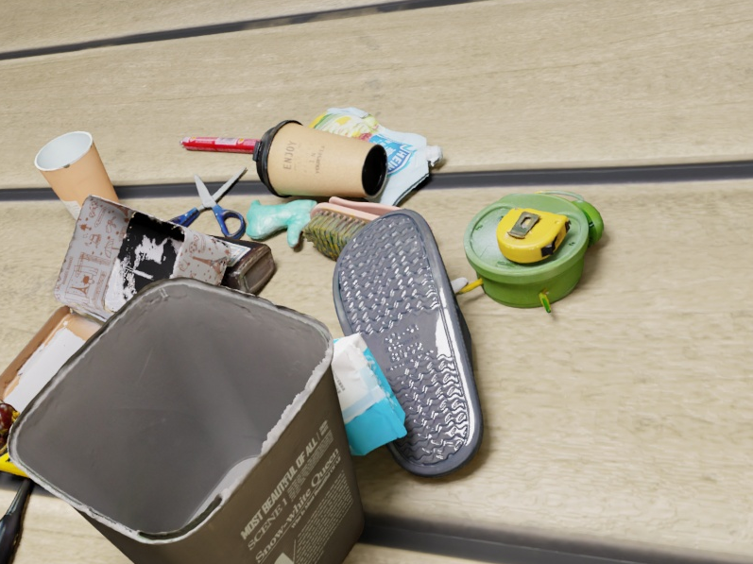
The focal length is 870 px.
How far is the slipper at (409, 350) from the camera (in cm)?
80.2
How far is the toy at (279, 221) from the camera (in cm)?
102.1
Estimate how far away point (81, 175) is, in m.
1.075
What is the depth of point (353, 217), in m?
0.906
